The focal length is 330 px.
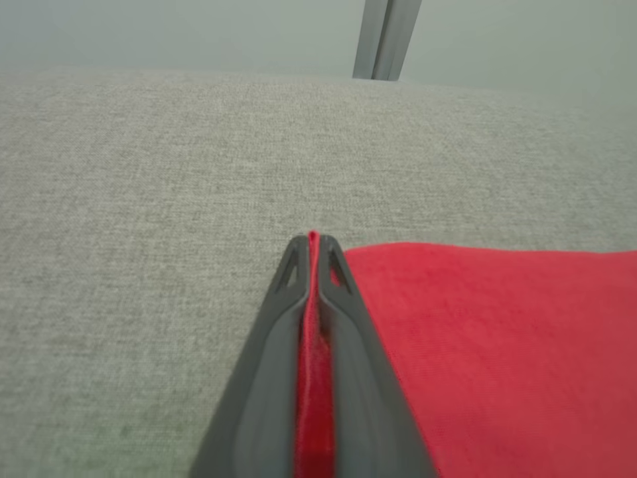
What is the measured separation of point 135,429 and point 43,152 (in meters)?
0.126

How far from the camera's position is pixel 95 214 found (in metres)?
0.112

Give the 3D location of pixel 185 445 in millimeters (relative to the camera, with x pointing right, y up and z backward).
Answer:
(-31, -48, -74)

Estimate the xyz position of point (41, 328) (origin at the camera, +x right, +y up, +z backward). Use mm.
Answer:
(-77, -25, -85)

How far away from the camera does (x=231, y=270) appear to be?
0.339 ft

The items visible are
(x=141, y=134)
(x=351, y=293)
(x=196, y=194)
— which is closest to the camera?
(x=351, y=293)

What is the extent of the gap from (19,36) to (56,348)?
1.797 ft

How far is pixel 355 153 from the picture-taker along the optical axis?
0.498 ft

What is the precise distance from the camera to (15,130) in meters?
0.140

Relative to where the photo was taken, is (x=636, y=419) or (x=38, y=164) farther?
(x=38, y=164)

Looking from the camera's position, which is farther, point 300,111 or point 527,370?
point 300,111

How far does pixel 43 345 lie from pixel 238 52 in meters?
0.475

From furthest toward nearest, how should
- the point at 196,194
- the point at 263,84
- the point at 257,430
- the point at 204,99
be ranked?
the point at 263,84
the point at 204,99
the point at 196,194
the point at 257,430

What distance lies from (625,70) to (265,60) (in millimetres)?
599

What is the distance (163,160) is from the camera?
0.441 ft

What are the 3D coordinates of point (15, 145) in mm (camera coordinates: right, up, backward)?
(-136, 42, -133)

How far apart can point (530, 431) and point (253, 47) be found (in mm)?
509

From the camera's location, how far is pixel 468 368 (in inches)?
3.57

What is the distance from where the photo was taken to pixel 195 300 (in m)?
0.095

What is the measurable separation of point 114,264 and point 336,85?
16.7 cm

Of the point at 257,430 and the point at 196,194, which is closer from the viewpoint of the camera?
the point at 257,430

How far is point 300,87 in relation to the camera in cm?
19.6

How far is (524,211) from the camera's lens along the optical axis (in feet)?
0.447
